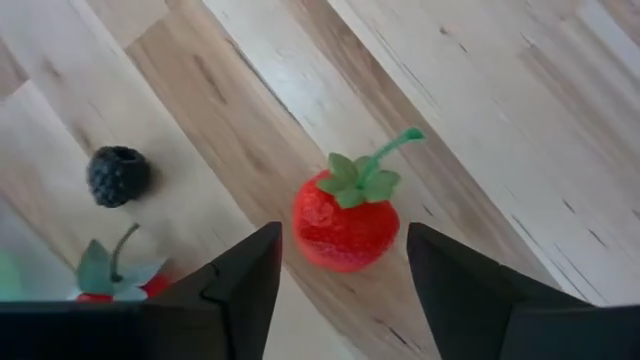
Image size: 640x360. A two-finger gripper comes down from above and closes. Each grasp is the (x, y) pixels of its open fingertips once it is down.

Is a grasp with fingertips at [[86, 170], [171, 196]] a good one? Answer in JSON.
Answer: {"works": true}

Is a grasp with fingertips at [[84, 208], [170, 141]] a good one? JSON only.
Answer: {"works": true}

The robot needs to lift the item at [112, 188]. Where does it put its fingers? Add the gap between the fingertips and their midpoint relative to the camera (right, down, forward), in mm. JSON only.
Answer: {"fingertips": [[76, 181], [185, 169]], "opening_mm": 52, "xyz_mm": [-86, -3, 144]}

